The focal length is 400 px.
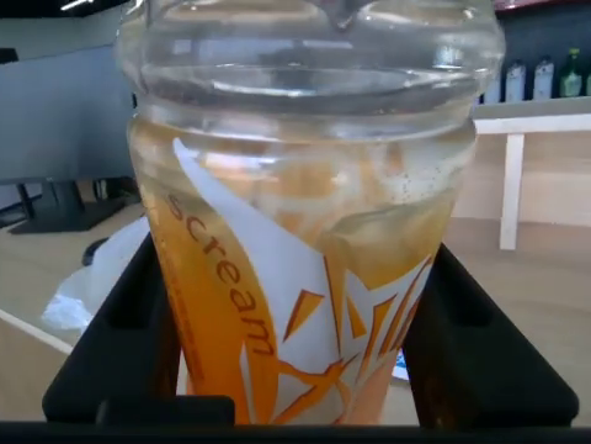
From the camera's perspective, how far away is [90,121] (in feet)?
2.59

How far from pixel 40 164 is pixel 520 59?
2.05m

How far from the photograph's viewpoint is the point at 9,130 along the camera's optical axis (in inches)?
33.65

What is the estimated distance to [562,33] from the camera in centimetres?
184.9

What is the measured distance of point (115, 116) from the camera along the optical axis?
2.535 feet

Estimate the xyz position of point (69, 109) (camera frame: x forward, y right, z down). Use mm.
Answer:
(798, -472, -236)

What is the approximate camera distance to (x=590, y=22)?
1790 mm

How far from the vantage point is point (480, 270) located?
19.02 inches

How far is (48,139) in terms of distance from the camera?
32.56 inches

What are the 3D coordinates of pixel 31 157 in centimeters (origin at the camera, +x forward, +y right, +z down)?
(85.0, -59.3, -14.5)

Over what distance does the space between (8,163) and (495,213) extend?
3.279 feet

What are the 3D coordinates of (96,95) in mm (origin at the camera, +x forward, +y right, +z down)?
(776, -400, -255)

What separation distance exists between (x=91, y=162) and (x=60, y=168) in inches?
3.46

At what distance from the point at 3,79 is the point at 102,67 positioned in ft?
0.92

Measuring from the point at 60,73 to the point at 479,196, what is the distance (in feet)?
2.69

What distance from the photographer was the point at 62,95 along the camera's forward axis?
797 mm

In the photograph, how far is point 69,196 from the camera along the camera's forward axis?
955mm
